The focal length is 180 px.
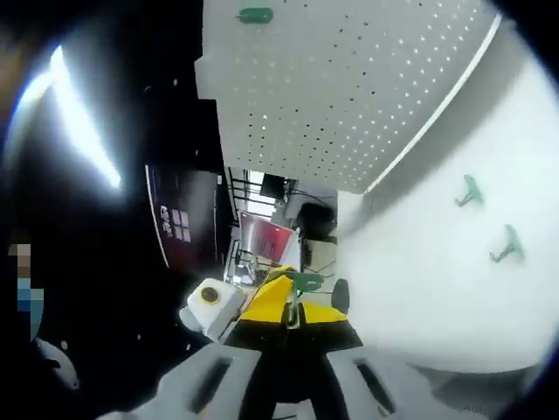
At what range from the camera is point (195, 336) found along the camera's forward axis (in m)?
3.710

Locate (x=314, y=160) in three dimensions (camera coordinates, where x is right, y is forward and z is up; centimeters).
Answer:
(4.9, 36.1, 10.9)

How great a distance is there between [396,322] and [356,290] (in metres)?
0.158

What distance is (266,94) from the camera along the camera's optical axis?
23.6 cm

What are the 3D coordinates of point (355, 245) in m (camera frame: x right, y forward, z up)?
(0.164, 0.442, -0.078)

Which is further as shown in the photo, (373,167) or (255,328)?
(373,167)

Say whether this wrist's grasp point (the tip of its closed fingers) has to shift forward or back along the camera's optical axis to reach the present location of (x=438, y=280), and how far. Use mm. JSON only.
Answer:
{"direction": "forward", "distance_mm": 48}

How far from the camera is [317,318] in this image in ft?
0.280

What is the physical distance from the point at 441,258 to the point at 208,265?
2.878 ft

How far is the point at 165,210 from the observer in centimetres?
64.3

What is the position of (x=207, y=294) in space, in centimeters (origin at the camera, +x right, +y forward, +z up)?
(-11.1, 21.1, -10.6)

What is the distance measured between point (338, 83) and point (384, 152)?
0.536 feet

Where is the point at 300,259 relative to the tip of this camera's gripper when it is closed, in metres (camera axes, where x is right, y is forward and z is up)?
(0.020, 0.496, -0.098)

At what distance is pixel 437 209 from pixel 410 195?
0.070 metres

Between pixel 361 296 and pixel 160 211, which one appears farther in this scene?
pixel 160 211

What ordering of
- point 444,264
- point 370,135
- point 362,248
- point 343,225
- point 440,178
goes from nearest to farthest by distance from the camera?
point 444,264 → point 440,178 → point 370,135 → point 362,248 → point 343,225

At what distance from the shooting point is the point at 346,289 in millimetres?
431

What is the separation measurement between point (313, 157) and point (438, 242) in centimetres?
27.2

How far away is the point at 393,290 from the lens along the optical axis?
0.858 ft

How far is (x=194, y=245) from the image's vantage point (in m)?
0.732

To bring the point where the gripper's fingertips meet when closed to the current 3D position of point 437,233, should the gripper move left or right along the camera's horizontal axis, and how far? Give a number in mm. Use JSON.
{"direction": "right", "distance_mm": 192}

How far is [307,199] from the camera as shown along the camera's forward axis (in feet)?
8.546

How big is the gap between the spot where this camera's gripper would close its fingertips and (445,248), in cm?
19.7

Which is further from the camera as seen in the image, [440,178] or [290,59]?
[440,178]

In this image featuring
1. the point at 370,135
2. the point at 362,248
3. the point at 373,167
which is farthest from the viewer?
the point at 362,248

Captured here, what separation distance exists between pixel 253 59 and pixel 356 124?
18.9 cm

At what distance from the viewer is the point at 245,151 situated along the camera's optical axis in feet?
1.176
